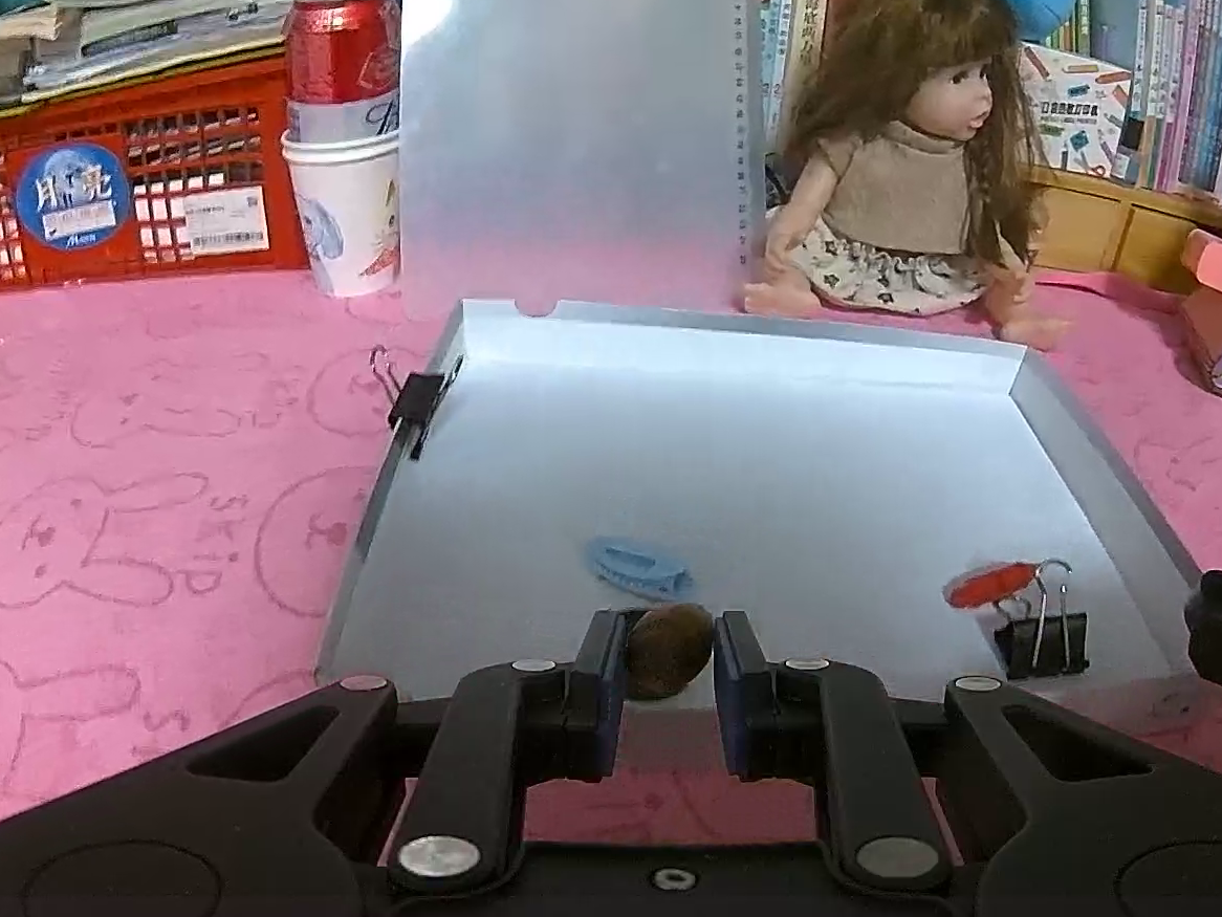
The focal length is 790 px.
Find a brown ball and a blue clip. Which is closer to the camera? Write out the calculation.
Brown ball: pixel (669, 649), depth ≈ 15.5 cm
Blue clip: pixel (628, 564), depth ≈ 26.6 cm
Depths: 15.5 < 26.6
Answer: brown ball
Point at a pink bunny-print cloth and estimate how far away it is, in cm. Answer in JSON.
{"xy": [92, 559], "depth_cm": 24.3}
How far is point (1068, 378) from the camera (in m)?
0.45
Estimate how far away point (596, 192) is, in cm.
44.8
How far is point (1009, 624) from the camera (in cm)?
25.3
